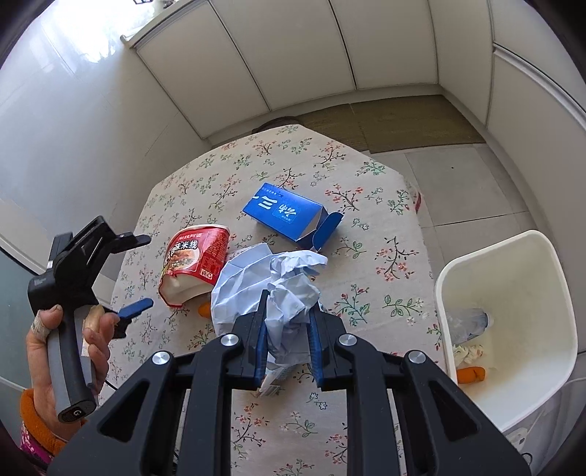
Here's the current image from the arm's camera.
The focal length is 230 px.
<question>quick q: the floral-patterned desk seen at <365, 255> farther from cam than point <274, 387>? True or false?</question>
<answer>True.</answer>
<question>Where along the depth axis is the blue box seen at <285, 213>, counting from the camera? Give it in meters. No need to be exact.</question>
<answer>0.28 meters.</answer>
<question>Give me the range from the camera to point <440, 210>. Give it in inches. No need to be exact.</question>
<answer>20 inches.</answer>
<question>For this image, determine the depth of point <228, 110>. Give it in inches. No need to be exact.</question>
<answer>35 inches.</answer>
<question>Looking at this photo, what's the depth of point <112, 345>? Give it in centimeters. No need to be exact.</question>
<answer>33 centimeters.</answer>
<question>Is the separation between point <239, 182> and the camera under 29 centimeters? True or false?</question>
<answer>False.</answer>
